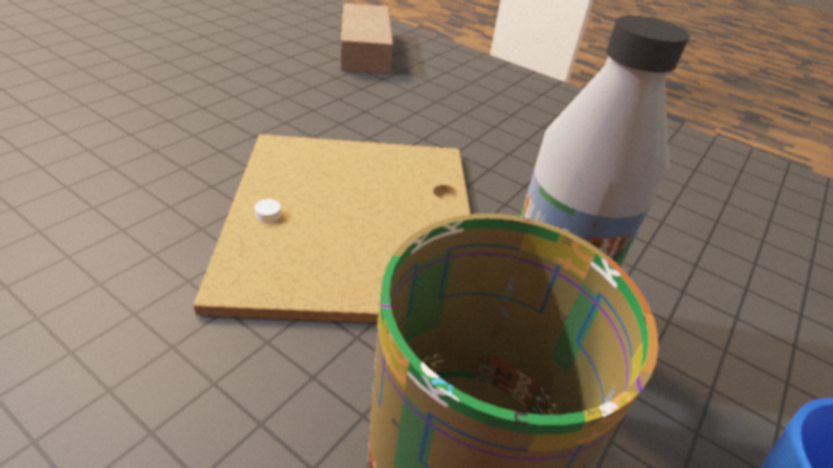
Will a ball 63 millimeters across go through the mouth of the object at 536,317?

yep

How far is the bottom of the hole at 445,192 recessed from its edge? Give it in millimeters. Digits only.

7

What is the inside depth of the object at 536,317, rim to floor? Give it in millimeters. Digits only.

115

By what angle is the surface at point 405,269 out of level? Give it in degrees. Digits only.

90

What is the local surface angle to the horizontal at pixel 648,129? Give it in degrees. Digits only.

66

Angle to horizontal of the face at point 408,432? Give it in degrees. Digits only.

90

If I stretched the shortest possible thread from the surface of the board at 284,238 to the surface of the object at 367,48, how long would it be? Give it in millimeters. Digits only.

169

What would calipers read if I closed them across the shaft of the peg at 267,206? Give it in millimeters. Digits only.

17

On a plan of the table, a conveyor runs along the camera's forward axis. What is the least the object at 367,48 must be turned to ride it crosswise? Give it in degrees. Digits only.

85

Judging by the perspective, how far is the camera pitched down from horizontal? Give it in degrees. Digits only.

40

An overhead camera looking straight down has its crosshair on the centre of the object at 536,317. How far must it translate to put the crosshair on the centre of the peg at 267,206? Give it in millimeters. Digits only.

219

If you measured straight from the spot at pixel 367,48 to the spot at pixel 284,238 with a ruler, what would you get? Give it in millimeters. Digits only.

313

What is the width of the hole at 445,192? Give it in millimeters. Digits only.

21

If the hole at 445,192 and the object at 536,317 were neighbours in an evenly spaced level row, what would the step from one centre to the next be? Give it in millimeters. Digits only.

222

